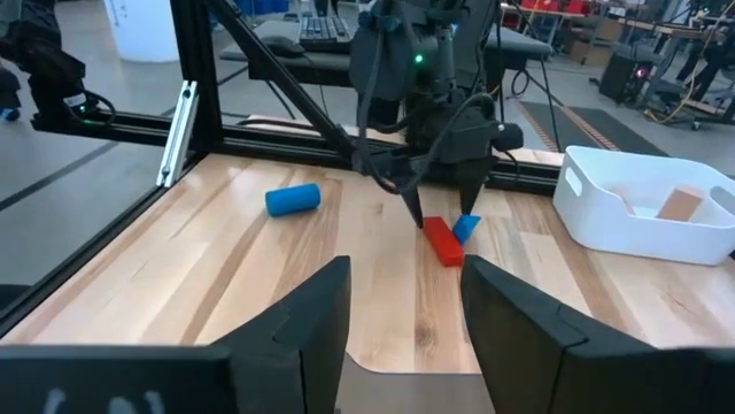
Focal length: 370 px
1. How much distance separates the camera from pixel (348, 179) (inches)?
21.2 in
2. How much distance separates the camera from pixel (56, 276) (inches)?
13.3 in
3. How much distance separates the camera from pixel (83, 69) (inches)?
22.8 in
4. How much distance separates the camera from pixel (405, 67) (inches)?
12.0 in
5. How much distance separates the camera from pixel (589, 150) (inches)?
20.0 in
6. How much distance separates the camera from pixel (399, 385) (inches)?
11.1 in
